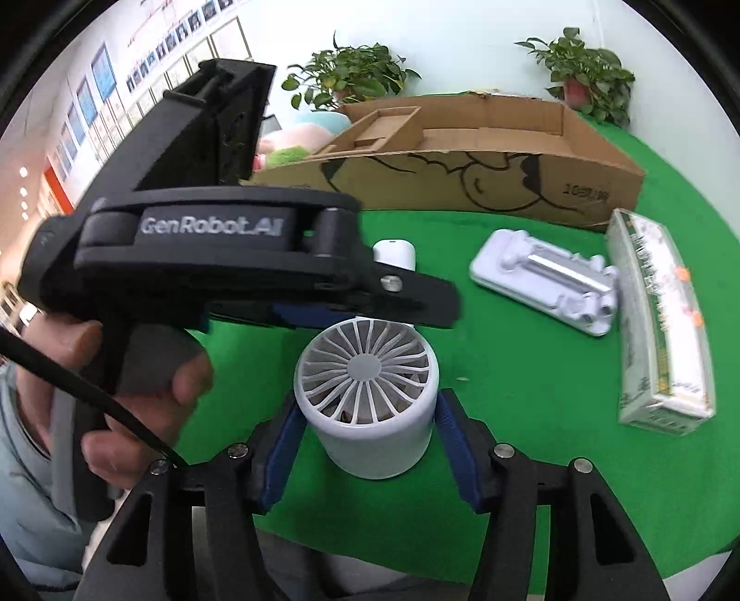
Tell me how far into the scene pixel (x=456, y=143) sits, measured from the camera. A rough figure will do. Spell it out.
Forty centimetres.

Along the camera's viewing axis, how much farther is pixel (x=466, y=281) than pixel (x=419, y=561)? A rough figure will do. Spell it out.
Ten centimetres.

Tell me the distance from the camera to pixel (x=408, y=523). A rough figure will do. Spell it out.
Eleven centimetres.

